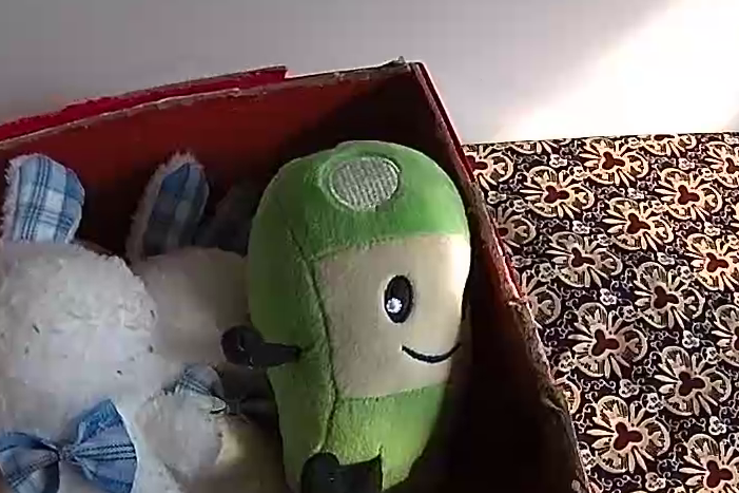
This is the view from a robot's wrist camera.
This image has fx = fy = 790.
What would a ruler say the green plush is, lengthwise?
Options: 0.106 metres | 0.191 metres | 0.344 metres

0.106 metres

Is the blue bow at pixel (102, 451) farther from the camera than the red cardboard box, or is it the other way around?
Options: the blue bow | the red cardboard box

the red cardboard box

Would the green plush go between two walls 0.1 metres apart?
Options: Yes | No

Yes

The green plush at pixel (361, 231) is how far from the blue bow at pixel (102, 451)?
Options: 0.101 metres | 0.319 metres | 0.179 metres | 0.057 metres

0.101 metres

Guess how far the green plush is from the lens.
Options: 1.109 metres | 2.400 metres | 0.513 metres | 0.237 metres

0.237 metres

